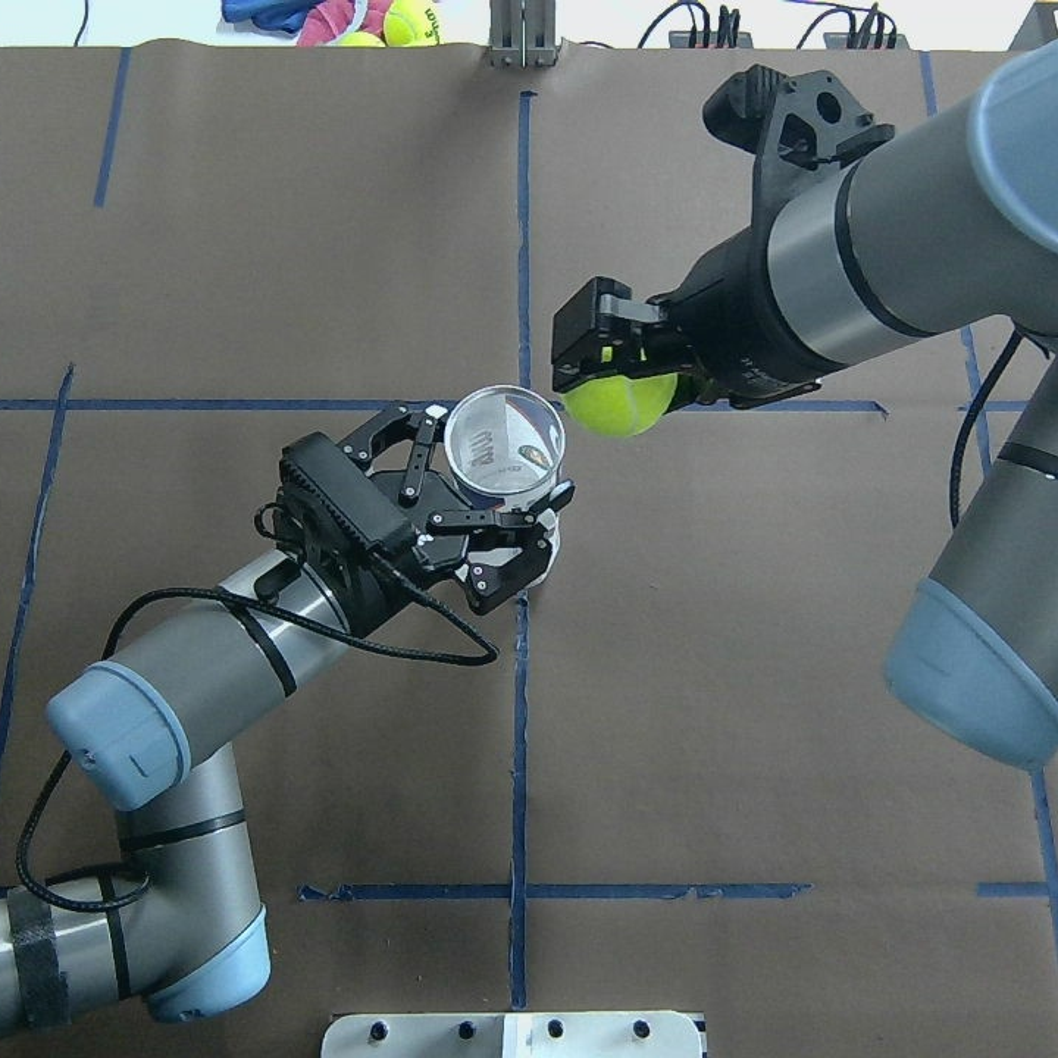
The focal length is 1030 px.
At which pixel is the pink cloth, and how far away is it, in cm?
(326, 22), 116.3 cm
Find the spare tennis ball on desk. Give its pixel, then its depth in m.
(407, 22), 1.114 m
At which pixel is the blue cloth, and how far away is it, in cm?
(290, 16), 117.1 cm
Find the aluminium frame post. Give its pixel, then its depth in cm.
(522, 33), 99.2 cm
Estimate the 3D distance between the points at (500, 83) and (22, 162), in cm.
46.6
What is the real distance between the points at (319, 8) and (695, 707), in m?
0.89
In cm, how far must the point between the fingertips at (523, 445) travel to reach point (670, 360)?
19.8
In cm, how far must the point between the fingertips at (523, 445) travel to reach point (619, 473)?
20.9
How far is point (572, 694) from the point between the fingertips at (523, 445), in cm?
22.6
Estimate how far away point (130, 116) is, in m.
1.00
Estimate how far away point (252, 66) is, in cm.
102.4
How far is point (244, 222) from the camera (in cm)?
96.5
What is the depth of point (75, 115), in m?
1.00
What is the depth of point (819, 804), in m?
0.78
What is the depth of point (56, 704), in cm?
52.8
